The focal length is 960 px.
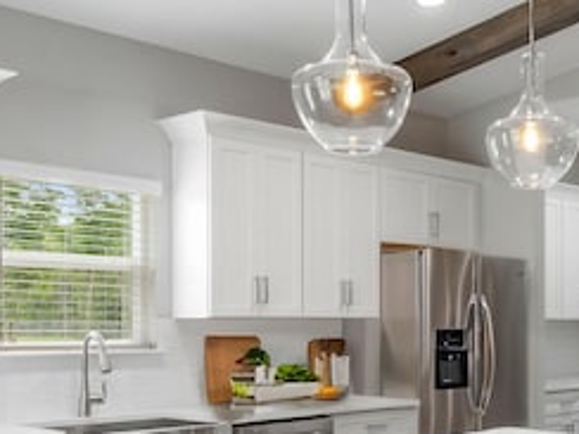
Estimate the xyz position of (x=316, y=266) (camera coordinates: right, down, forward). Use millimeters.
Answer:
(160, 283, 5489)

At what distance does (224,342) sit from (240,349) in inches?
4.4

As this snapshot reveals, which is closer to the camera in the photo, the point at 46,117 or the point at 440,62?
the point at 46,117

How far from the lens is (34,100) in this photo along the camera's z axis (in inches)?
193

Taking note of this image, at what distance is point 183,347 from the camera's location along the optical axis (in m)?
5.28

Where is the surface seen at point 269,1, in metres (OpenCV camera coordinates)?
(-0.08, -1.06, 4.99)

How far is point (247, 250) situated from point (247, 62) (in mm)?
1186

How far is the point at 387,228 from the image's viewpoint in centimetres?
591

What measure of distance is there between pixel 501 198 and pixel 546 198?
0.49 meters

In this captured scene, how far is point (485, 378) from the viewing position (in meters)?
5.92

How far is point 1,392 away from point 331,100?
2725 millimetres

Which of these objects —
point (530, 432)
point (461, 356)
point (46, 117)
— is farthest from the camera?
point (461, 356)

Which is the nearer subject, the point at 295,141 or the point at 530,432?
the point at 530,432

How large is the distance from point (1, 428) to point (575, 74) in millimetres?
4031

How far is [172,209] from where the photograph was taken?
532cm

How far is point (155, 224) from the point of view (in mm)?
5272

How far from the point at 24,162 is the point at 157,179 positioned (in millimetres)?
703

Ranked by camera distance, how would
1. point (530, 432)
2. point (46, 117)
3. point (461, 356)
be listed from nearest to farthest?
point (530, 432) → point (46, 117) → point (461, 356)

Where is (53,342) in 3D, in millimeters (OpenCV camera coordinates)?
(-1116, 617, 4880)

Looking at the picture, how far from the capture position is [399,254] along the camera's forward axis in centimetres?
577

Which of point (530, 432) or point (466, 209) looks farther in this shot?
point (466, 209)

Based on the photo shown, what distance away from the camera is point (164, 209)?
5299mm

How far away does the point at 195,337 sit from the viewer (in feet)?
17.5
